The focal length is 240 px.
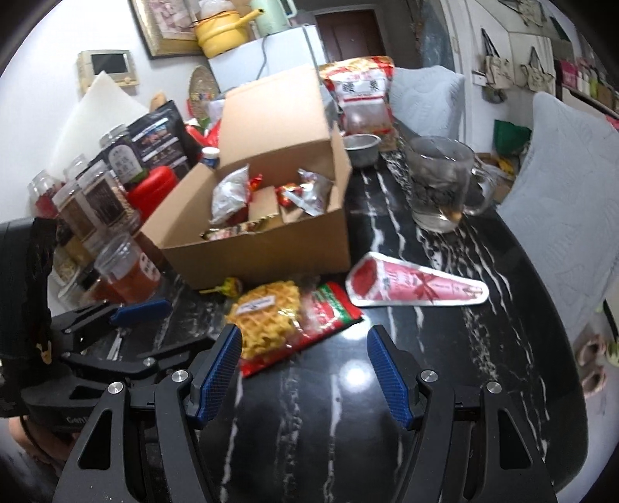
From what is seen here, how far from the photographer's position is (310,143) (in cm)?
38.8

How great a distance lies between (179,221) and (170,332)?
6.43 inches

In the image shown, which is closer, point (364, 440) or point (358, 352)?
point (364, 440)

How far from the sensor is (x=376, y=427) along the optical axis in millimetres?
156

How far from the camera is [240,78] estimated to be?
81.9 cm

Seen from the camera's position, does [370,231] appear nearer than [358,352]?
No

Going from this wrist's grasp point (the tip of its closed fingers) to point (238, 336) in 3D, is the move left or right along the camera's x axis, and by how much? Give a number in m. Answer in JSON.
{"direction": "left", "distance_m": 0.035}

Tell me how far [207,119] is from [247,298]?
0.68 meters

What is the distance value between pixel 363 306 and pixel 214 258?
179 mm

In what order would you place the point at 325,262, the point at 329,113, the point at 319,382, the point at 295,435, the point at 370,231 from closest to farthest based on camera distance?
the point at 295,435 → the point at 319,382 → the point at 325,262 → the point at 370,231 → the point at 329,113

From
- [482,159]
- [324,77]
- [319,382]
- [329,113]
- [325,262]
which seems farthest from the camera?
[482,159]

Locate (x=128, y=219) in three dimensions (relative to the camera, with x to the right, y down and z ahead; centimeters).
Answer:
(-29.8, -7.6, 31.7)

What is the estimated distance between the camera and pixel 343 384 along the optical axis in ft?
0.63

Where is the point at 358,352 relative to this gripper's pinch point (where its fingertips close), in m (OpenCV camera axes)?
(0.049, 0.047, 0.080)

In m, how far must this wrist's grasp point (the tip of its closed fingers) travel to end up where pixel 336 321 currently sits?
0.10

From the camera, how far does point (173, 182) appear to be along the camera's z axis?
0.38m

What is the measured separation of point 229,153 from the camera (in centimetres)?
42.4

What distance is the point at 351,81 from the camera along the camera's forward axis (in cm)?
40.4

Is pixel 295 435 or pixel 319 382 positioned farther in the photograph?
pixel 319 382

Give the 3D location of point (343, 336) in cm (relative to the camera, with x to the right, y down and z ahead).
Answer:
(3.8, 7.1, 22.6)

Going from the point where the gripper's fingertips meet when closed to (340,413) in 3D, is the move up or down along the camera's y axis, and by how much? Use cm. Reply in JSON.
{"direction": "down", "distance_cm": 9.1}

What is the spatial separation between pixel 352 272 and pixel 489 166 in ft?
6.65

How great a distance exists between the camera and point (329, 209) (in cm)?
37.4

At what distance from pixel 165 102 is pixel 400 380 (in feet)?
1.93

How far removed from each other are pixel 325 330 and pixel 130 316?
0.18 m

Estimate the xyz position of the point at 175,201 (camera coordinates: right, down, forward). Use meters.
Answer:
(-0.203, -0.099, 0.327)

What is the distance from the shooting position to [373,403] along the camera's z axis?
0.17m
